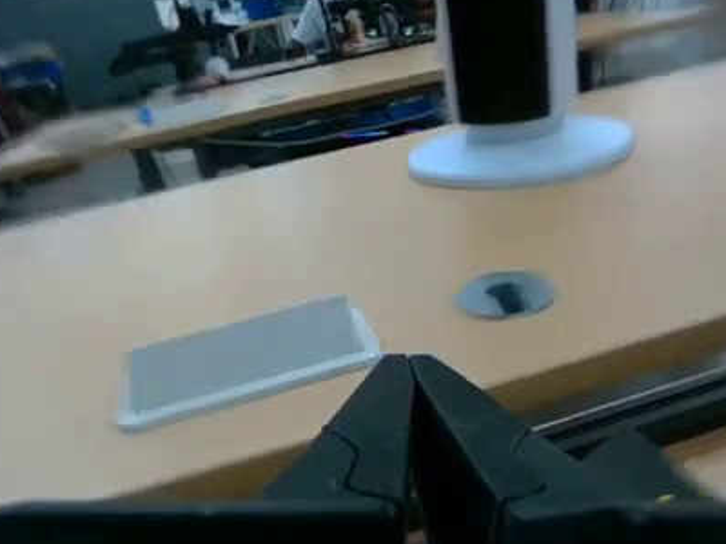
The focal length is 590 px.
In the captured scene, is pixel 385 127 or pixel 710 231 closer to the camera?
pixel 710 231

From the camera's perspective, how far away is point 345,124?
145.2 cm

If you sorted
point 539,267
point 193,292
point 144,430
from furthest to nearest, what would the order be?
1. point 193,292
2. point 539,267
3. point 144,430

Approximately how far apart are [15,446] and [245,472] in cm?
17.3

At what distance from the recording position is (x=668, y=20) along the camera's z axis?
150.0cm

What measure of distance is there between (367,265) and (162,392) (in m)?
0.230

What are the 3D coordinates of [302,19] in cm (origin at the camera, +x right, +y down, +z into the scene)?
(-26.7, -110.6, 256.7)

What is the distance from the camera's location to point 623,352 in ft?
1.225

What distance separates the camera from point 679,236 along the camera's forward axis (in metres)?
0.498

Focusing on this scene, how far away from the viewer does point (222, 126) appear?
1.333 m

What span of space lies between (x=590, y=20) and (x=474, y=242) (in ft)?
5.044

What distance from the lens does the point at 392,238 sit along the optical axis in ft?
1.998

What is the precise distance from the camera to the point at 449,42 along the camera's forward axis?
741mm

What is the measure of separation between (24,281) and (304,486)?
749 mm

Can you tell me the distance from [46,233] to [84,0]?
3.577m

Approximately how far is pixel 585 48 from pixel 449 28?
867 millimetres

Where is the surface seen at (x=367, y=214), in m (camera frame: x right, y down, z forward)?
(0.005, -0.067, 0.688)

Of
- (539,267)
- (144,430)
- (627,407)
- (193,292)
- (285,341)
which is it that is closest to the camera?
(627,407)

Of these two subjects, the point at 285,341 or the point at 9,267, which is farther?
the point at 9,267

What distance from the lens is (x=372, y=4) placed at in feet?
8.452

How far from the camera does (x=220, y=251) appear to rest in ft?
2.188

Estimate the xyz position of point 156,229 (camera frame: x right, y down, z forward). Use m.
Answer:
(-0.278, -0.058, 0.790)

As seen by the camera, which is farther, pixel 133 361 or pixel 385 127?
pixel 385 127
